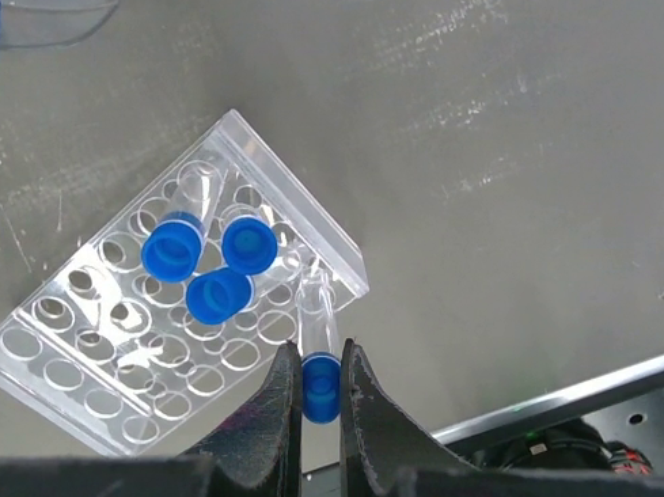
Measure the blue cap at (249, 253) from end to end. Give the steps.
True size ~ 1.6 cm
Opposite edges: (249, 217), (249, 274)
Size in pixels = 274 - 217 = 57 px
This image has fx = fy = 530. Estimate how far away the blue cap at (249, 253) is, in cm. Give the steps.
Depth = focal length * true size / size in pixels = 530 * 1.6 / 57 = 14.9 cm
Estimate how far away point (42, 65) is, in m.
0.18
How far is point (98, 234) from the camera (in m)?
0.21
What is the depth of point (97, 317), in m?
0.22
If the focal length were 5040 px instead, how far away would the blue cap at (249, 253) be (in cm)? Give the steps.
Depth = focal length * true size / size in pixels = 5040 * 1.6 / 57 = 141.5 cm
